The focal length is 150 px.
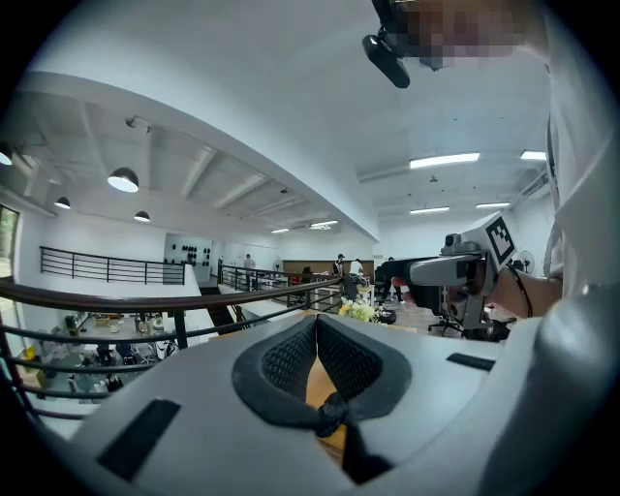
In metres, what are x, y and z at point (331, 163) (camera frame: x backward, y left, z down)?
(-2.354, -0.352, -1.442)

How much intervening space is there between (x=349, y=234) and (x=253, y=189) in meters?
4.356

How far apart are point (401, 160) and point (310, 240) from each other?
16.639ft

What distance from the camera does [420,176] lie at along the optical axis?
3346mm

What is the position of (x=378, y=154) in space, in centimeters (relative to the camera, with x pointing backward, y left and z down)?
(-292.4, -155.6, -212.7)

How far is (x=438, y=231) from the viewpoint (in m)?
4.699

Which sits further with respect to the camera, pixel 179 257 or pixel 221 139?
pixel 179 257

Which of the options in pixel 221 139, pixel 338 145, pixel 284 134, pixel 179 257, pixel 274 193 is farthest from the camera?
pixel 179 257

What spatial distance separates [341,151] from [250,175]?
2745 mm

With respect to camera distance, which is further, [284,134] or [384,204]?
[384,204]

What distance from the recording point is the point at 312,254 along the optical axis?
7.022 metres

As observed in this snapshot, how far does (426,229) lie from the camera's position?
4.936 metres

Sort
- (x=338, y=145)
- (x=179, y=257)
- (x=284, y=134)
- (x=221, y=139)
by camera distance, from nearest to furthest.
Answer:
1. (x=221, y=139)
2. (x=284, y=134)
3. (x=338, y=145)
4. (x=179, y=257)

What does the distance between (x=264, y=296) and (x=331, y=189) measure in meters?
1.864

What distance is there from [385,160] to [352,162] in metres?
0.824

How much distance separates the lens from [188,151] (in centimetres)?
259.2

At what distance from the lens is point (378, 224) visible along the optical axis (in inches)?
223.93

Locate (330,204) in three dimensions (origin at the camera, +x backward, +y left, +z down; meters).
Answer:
(-2.267, -0.304, -0.644)

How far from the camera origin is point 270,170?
137.8cm

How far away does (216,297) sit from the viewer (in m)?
0.844

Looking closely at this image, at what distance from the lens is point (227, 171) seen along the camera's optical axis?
368.4 centimetres

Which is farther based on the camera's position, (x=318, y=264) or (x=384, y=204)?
(x=318, y=264)

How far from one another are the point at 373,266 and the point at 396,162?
13.542ft
